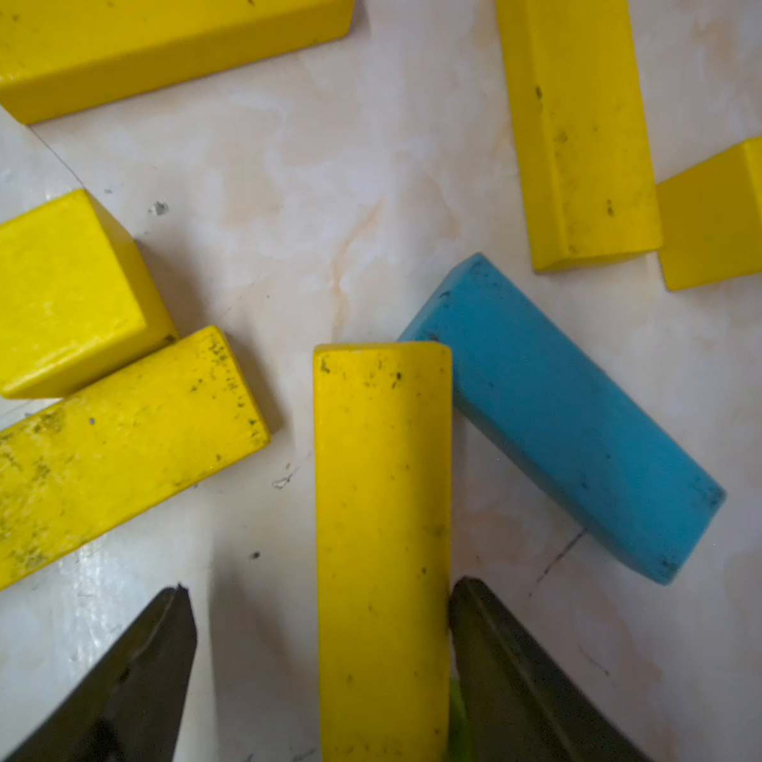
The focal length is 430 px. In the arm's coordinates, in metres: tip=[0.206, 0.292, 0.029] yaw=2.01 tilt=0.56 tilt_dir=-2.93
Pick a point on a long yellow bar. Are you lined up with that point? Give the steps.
Long yellow bar: pixel (568, 43)
Where the gripper would land: (324, 609)
Gap right in the image ≈ 0.064 m
Gap up in the image ≈ 0.131 m
Image right, in the arm's axes = (cos(yaw), sin(yaw)) = (cos(2.01), sin(2.01)) = (-0.425, 0.905)
Image up, in the arm's axes = (-sin(yaw), cos(yaw)) = (-0.905, -0.425)
Move = gap right · image right + gap up · image up = 0.064 · (-0.425, 0.905) + 0.131 · (-0.905, -0.425) = (-0.146, 0.002) m
New position = tip + move = (0.206, 0.292) + (-0.146, 0.002) = (0.060, 0.294) m
Distance to move = √((-0.146)² + 0.002²) = 0.146 m
Lined up (within 0.02 m)? 0.146 ≥ 0.02, so no
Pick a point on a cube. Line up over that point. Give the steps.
Cube: pixel (55, 294)
Where the gripper would land: (324, 609)
Gap right in the image ≈ -0.055 m
Gap up in the image ≈ 0.062 m
Image right, in the arm's axes = (cos(yaw), sin(yaw)) = (cos(2.01), sin(2.01)) = (-0.425, 0.905)
Image up, in the arm's axes = (-sin(yaw), cos(yaw)) = (-0.905, -0.425)
Move = gap right · image right + gap up · image up = -0.055 · (-0.425, 0.905) + 0.062 · (-0.905, -0.425) = (-0.033, -0.076) m
New position = tip + move = (0.206, 0.292) + (-0.033, -0.076) = (0.173, 0.216) m
Distance to move = √((-0.033)² + (-0.076)²) = 0.083 m
Already lined up (within 0.02 m)? 0.083 ≥ 0.02, so no
